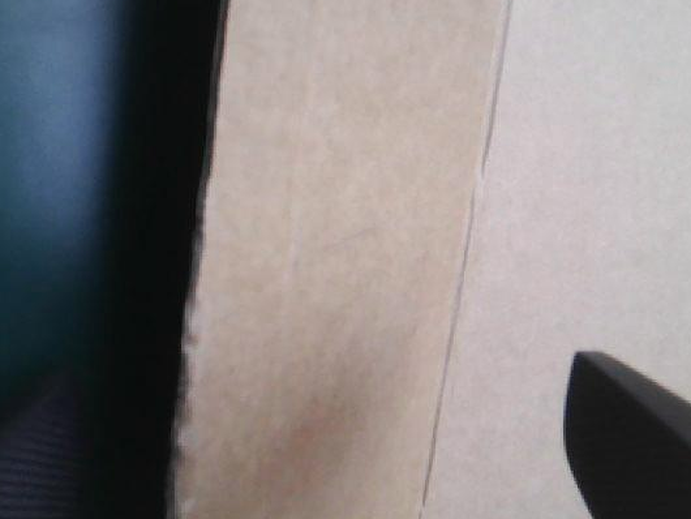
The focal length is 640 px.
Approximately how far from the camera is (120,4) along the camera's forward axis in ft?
0.387

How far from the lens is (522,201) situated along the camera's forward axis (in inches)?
7.05

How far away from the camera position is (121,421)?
134 mm

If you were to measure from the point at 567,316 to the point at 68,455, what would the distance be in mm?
144

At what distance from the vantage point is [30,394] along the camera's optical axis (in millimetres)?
102

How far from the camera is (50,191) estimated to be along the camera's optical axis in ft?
0.390

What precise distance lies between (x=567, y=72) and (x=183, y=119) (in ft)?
0.352

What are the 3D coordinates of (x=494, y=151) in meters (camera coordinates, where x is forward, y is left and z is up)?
(0.170, -0.039, 0.028)

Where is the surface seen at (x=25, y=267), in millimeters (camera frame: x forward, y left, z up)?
(119, 60, -2)

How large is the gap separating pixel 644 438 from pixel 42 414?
0.091m

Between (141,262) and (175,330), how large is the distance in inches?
0.66

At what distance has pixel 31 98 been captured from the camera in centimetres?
11.4

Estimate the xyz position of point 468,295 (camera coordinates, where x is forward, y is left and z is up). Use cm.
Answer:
(17.6, -3.3, -1.0)

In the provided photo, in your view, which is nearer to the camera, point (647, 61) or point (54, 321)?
point (54, 321)

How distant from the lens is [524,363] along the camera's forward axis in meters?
0.193

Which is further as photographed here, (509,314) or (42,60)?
(509,314)

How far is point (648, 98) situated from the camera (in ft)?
0.638

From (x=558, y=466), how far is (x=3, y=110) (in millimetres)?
184

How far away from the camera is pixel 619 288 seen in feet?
0.677
